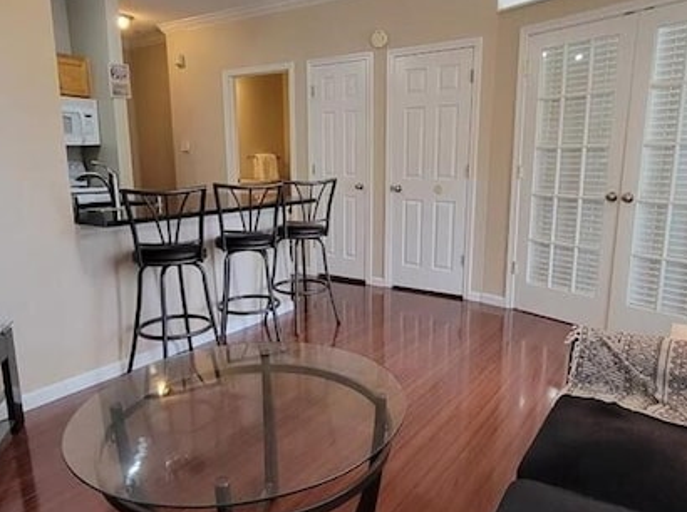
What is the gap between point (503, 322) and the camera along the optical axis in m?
3.83

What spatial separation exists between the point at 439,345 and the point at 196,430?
6.45 feet

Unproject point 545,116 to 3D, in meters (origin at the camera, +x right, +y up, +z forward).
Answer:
(1.47, 1.01, 3.77)

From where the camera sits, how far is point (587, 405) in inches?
65.3

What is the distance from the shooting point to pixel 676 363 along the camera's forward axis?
1698mm

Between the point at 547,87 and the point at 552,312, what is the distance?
1.64 m

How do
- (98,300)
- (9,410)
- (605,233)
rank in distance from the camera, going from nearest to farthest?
(9,410)
(98,300)
(605,233)

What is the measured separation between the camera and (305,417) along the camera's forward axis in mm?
1880

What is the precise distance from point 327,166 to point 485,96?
5.39ft

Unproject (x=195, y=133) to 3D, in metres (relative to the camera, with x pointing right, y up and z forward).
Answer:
(-1.68, 1.39, 5.93)

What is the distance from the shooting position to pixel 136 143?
6.77m

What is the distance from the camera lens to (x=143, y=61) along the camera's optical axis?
6523 millimetres

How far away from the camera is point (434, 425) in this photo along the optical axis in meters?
2.37

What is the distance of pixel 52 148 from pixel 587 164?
10.6 feet

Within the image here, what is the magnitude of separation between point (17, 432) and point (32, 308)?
1.86 feet

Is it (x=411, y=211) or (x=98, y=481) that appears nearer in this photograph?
(x=98, y=481)

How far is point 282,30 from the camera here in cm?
504

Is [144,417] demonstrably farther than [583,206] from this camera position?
No

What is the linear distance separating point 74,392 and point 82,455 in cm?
144

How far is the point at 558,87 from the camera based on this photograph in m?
3.65

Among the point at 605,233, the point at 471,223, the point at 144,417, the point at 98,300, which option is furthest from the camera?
the point at 471,223

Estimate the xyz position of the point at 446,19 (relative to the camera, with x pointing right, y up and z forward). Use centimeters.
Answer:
(81, 187, 411)
